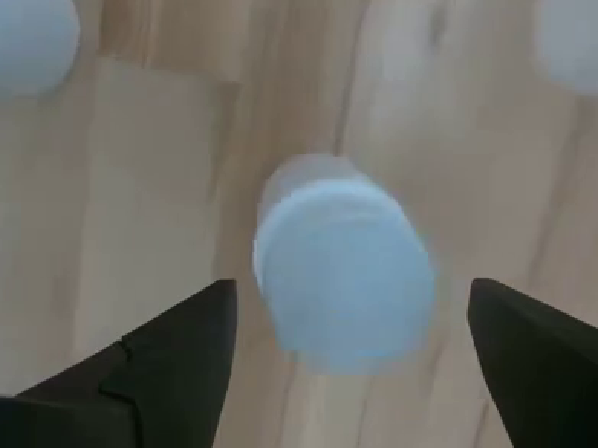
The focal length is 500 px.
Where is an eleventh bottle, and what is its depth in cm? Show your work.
Location: (343, 259)
Opposite edges: (261, 292), (417, 233)
Size in pixels = sqrt((417 - 261)^2 + (292 - 233)^2) = 167 px
Physical size: about 3.3 cm
Depth = focal length * physical size / size in pixels = 500 * 3.3 / 167 = 9.9 cm
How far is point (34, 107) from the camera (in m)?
0.15
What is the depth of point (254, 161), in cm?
16.1
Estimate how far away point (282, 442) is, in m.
0.19
